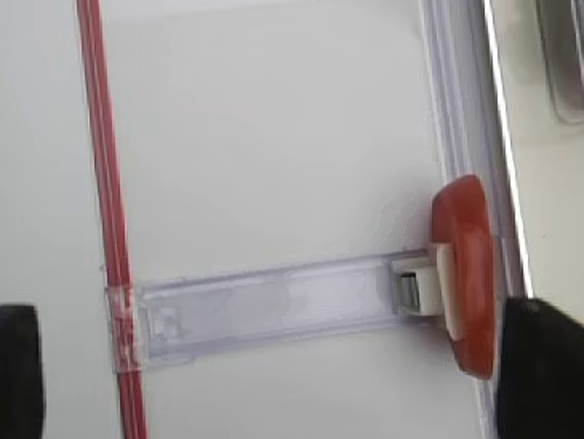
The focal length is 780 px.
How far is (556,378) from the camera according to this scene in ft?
0.331

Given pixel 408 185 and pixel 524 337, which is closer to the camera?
pixel 524 337

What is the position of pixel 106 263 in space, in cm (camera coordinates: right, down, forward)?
(-8.6, 2.0, 36.3)

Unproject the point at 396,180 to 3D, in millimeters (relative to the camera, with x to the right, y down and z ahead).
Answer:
(50, -19, 377)

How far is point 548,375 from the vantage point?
10.3cm

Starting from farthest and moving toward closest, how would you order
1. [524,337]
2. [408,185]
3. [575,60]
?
[408,185]
[575,60]
[524,337]

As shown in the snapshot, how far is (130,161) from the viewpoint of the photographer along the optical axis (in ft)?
1.196

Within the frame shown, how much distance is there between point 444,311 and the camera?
1.098 feet

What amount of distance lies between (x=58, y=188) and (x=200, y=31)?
0.100 metres

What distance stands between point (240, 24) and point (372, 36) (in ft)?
0.209

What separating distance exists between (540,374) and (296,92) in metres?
0.281

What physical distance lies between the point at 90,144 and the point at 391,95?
14.5 cm

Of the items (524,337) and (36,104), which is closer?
(524,337)

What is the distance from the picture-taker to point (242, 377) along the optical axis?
36.9 centimetres

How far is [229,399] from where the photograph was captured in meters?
0.369

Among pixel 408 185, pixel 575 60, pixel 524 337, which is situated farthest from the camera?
pixel 408 185

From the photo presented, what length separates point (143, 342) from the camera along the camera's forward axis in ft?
1.197

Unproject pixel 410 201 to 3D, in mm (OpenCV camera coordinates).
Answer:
(57, -9, 377)

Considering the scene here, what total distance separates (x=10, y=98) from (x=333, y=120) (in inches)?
5.98

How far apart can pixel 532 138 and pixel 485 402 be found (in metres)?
0.128

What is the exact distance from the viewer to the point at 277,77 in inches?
14.62

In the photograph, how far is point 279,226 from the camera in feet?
1.218

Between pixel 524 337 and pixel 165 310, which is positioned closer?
pixel 524 337
